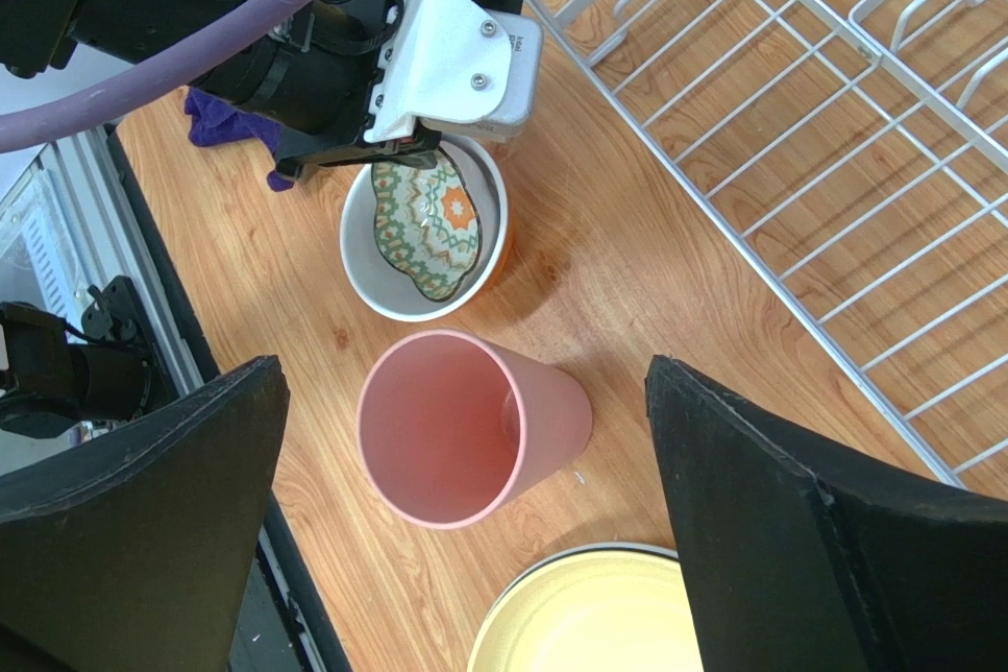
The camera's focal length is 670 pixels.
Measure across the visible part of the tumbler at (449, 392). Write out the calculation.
True span ≈ 8.5 cm
Edges: (413, 335), (516, 497)
Span in the image = sqrt((516 - 413)^2 + (497 - 335)^2) = 192 px
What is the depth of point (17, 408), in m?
0.460
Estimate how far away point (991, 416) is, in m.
0.302
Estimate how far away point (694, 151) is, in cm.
38.5
